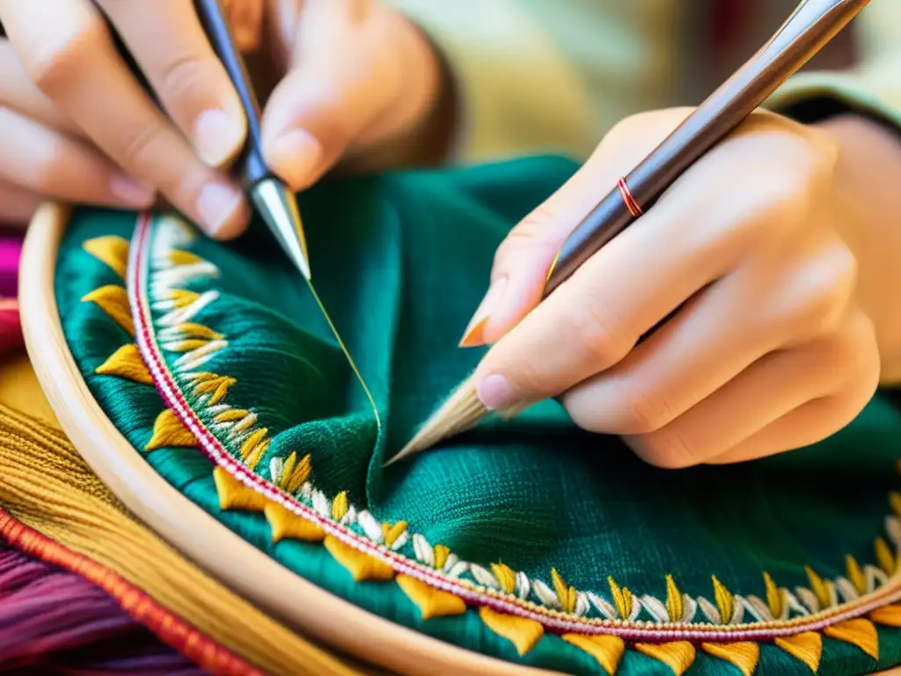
[request] Any idea how wide the metal needle tip is (cm)? Reply in plain English.
[reply] 0.7 centimetres or so.
[request] how far away is the metal needle tip from the camera in this shot
[cm] Reply in plain English.
[reply] About 23.0 centimetres.
